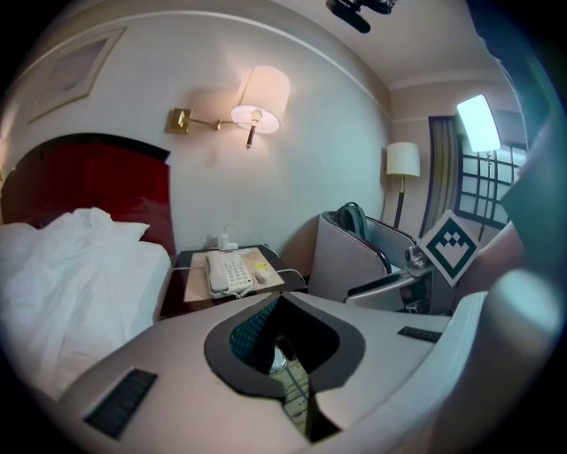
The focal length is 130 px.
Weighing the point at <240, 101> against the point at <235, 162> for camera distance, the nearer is the point at <240, 101>.
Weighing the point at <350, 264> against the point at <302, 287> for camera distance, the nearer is the point at <302, 287>.
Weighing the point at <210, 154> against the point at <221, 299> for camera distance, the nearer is the point at <221, 299>.
